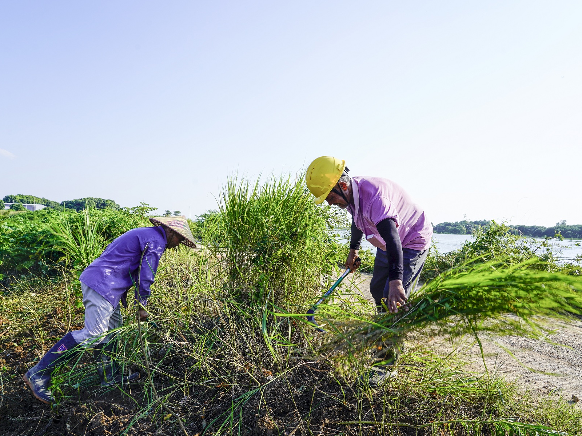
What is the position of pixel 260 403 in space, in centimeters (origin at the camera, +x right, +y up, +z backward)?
(-19, -118, -212)

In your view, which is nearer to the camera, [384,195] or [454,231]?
[384,195]

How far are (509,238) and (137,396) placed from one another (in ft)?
22.0

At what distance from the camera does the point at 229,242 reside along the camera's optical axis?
2881 mm

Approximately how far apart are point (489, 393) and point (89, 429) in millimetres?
2728

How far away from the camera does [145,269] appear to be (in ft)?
9.11

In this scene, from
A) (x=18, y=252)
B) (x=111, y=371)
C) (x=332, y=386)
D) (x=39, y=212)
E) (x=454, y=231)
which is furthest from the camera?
(x=454, y=231)

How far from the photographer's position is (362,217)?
2.71 metres

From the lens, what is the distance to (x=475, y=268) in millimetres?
1845

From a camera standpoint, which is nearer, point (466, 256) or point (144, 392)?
point (466, 256)

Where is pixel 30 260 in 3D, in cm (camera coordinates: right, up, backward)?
(-429, -71, -548)

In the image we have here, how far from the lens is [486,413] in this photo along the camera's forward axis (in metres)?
2.21

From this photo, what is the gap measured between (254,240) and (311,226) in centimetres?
52

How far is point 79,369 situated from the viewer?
285 centimetres

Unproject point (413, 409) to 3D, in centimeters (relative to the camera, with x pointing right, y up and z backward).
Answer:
(80, -126, -220)

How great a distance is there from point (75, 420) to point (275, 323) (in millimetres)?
1599

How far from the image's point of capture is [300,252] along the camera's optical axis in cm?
286

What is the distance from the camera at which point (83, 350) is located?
96.6 inches

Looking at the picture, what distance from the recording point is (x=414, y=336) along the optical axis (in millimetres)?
2030

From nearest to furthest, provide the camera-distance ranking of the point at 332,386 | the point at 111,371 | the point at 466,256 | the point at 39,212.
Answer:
the point at 466,256 < the point at 332,386 < the point at 111,371 < the point at 39,212

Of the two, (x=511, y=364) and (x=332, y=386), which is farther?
(x=511, y=364)

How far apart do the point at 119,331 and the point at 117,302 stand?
263 mm

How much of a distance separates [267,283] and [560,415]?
2.20 m
